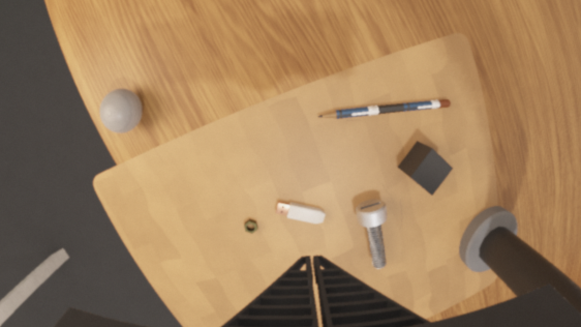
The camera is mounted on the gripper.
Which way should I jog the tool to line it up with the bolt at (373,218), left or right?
Right
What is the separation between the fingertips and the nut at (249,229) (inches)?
About 7.1 inches
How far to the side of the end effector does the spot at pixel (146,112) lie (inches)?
5.9 inches to the left
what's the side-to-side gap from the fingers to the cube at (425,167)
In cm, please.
11.8 centimetres to the right
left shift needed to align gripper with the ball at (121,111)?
Yes
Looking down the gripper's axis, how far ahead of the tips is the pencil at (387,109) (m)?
About 0.155 metres
